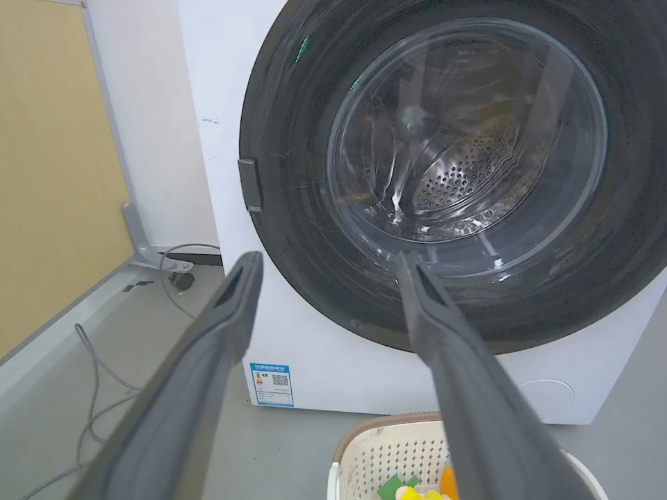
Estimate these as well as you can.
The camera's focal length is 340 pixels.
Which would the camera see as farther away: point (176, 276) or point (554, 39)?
point (176, 276)

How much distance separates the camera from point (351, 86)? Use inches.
14.5 inches

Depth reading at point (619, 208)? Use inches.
14.0 inches

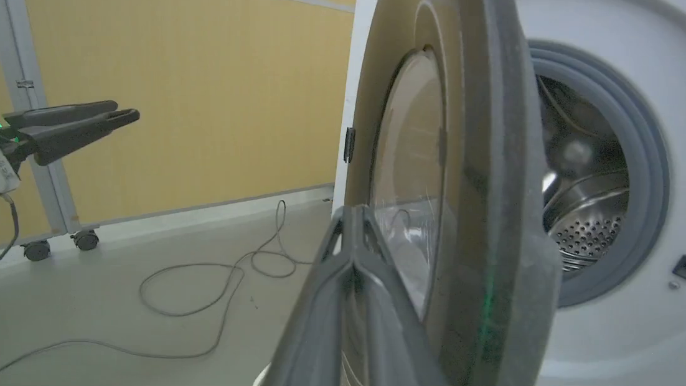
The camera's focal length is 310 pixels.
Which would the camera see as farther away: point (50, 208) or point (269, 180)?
point (269, 180)

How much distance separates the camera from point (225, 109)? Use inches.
39.7 inches

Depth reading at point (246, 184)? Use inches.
45.9 inches

